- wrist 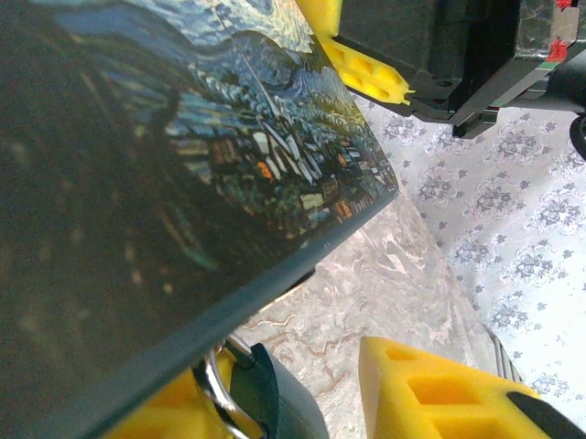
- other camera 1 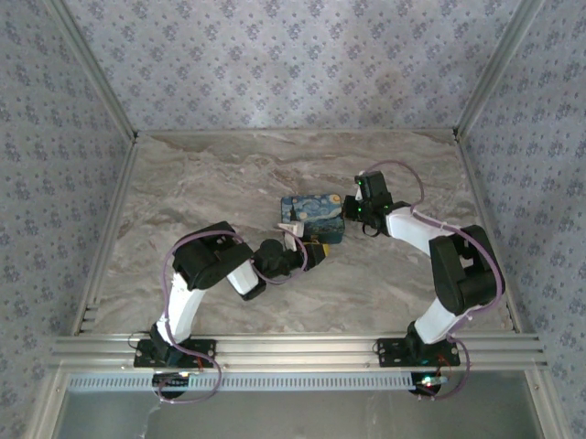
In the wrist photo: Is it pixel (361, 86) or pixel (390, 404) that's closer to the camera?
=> pixel (390, 404)
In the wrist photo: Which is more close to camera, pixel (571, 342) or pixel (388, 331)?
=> pixel (388, 331)
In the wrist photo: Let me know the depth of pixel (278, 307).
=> approx. 16.3 centimetres
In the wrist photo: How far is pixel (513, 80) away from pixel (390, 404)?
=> approx. 9.9 centimetres
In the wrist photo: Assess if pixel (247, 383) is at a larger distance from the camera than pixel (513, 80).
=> no
